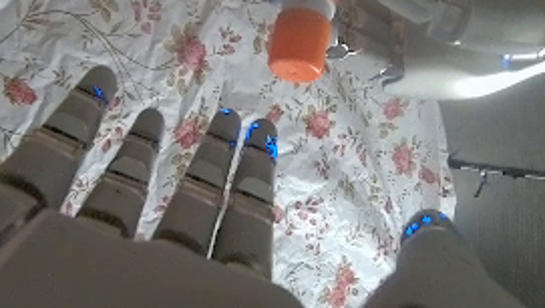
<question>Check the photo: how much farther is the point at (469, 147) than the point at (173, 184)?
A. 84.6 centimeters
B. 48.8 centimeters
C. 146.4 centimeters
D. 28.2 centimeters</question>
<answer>C.</answer>
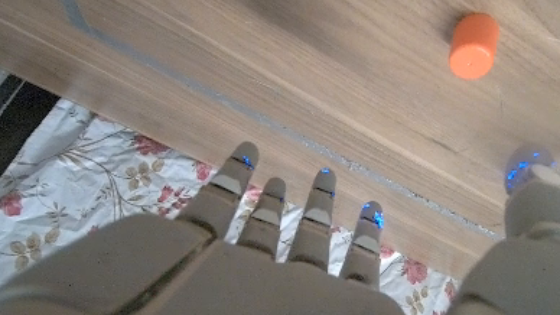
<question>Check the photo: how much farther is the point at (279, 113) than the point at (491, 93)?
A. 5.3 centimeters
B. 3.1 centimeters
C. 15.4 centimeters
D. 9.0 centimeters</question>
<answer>C.</answer>
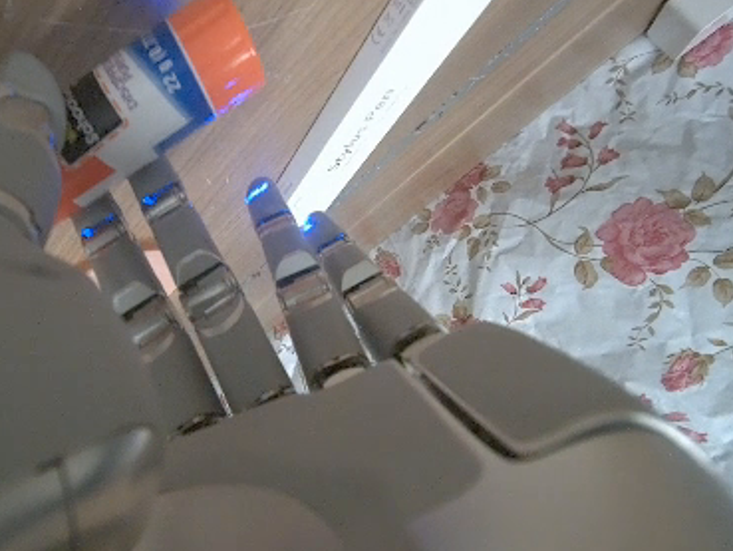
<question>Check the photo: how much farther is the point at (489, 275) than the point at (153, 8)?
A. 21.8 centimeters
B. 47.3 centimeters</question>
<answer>B.</answer>
